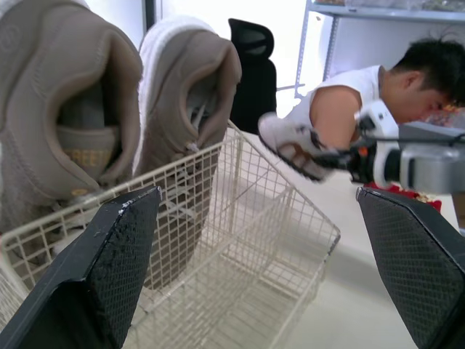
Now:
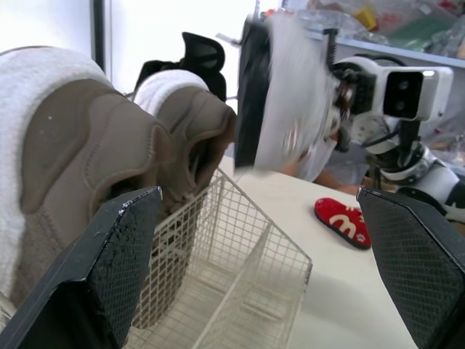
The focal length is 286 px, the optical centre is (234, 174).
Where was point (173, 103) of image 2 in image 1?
[171, 45]
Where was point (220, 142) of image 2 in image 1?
[224, 88]
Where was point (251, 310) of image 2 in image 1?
[271, 286]
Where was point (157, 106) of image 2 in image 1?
[158, 51]
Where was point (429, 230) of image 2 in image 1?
on the gripper
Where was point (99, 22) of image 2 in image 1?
[150, 14]
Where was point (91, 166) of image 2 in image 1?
[41, 72]
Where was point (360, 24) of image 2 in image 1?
out of view
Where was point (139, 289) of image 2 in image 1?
on the gripper
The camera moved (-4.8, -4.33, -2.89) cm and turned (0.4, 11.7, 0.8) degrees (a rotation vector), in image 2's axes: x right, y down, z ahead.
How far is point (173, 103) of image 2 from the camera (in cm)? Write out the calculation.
In image 1: (171, 45)
Lens distortion: small
Without the rotation = (171, 45) rotated by (-0.4, -11.7, -0.8) degrees = (104, 40)
Shift in x = 104 - 173 = -69 px
Pixels from centre = 104 - 234 = -130 px
Depth = (focal length * move right - pixels from centre * move ahead) / shift = (286 * (-4.8) - (-130) * (-2.89)) / (-69) = (-1372.8 - 375.7) / (-69) = -1748.5 / (-69) = 25.3 cm
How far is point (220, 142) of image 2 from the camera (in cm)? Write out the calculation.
In image 1: (224, 88)
Lens distortion: small
Without the rotation = (224, 88) rotated by (-0.4, -11.7, -0.8) degrees = (163, 88)
Shift in x = 163 - 220 = -57 px
Pixels from centre = 163 - 234 = -71 px
Depth = (focal length * move right - pixels from centre * move ahead) / shift = (286 * (-4.8) - (-71) * (-2.89)) / (-57) = (-1372.8 - 205.19) / (-57) = -1577.99 / (-57) = 27.7 cm
